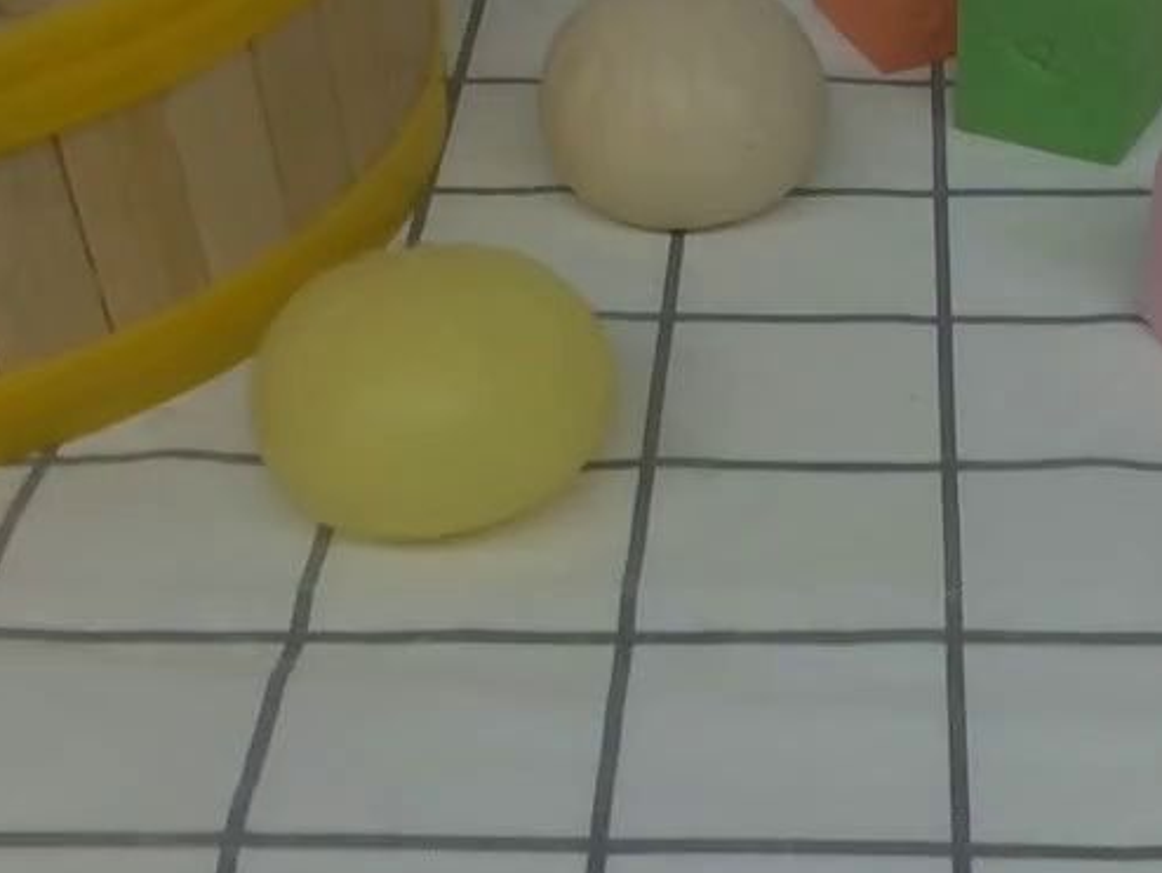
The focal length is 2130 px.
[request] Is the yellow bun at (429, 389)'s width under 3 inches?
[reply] yes
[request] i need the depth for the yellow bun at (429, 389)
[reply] 30.6 centimeters.
